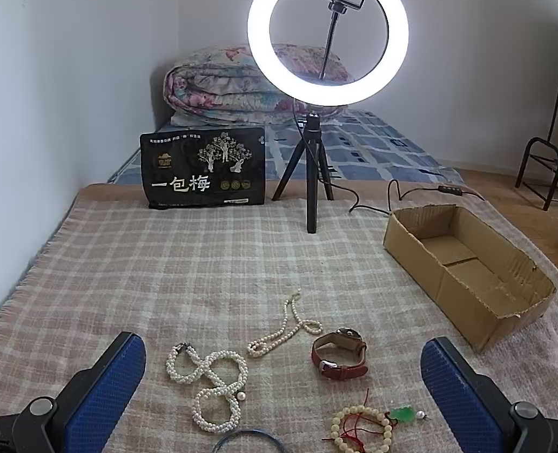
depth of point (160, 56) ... 120.8 centimeters.
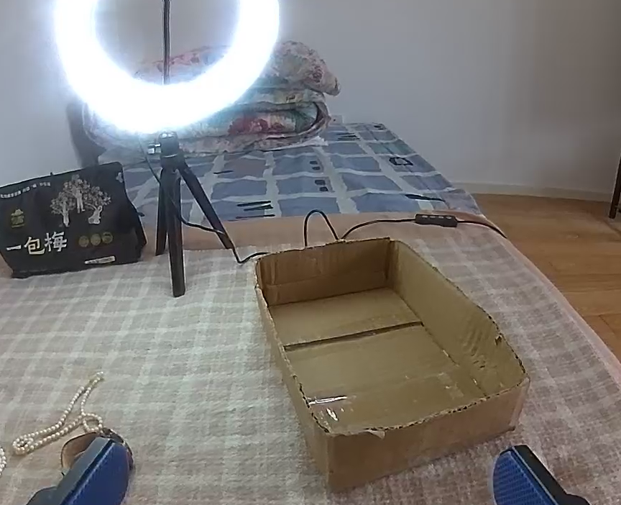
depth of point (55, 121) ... 106.9 centimeters.
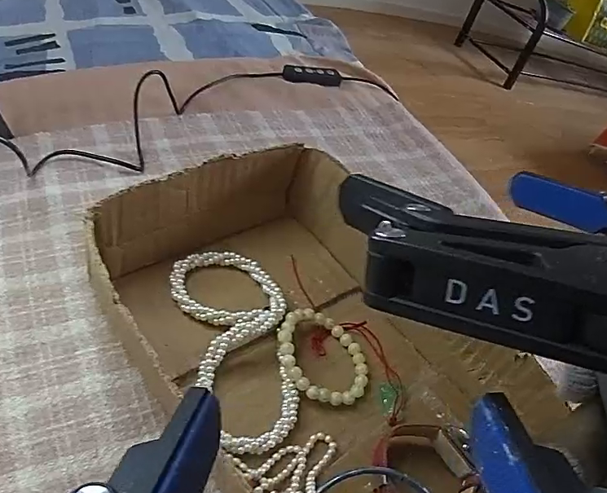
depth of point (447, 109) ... 138.7 centimeters.
